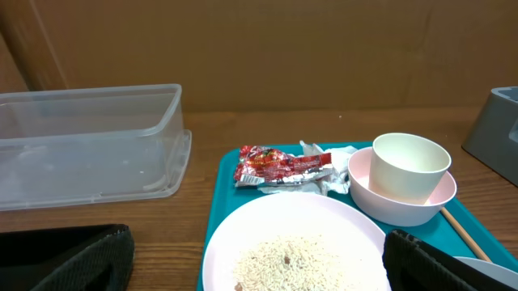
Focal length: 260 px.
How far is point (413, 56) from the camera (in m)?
0.551
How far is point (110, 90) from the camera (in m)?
0.439
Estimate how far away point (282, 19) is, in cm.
50.9
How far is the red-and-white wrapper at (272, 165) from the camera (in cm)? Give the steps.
Real size ≈ 12.9 cm
Edge pixels: (237, 166), (331, 164)
Size in the image = √((331 − 237)² + (166 − 164)²) = 94 px
Distance from the camera = focal length × real size / size in the image = 260 × 12.9 / 94 = 35.7 cm
